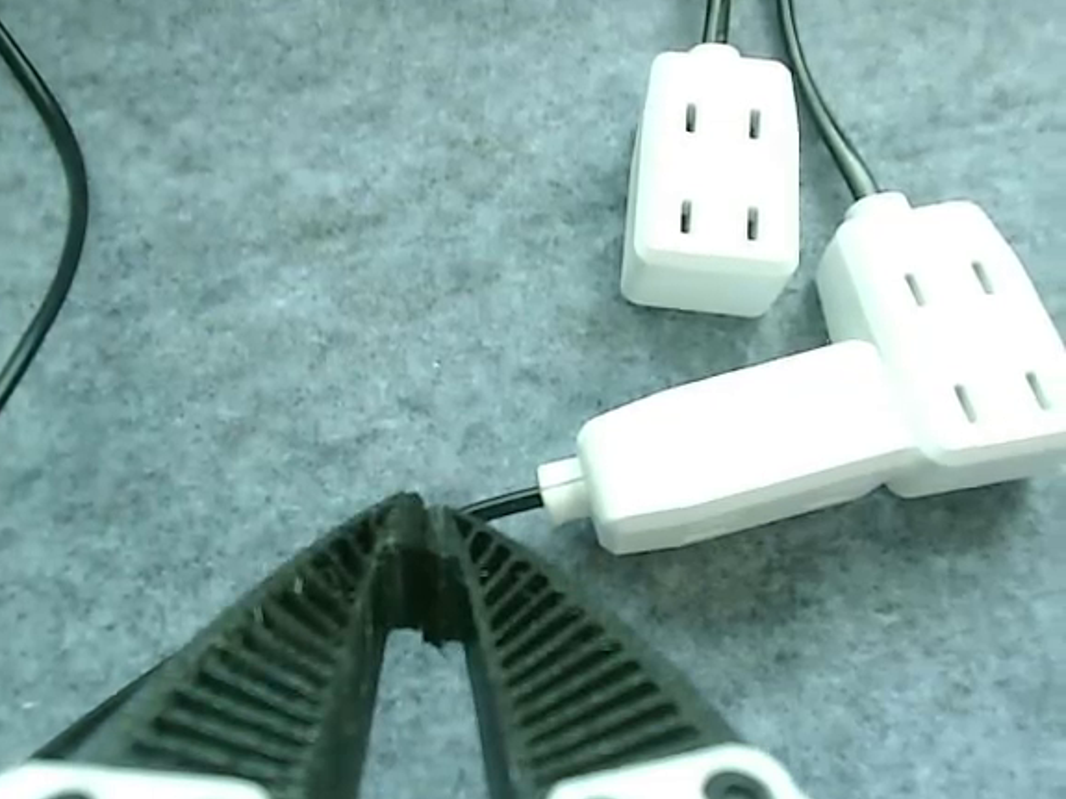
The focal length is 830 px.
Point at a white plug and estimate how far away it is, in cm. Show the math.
Location: (714, 173)
Edge pixels: (706, 311), (729, 46)
Span in the image = sqrt((729 - 706)^2 + (311 - 46)^2) = 266 px
Actual span ≈ 5.4 cm
Distance from the camera = focal length * actual span / span in the image = 830 * 5.4 / 266 = 16.8 cm
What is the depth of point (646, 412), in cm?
13.2
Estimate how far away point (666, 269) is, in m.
0.152
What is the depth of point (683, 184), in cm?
15.4
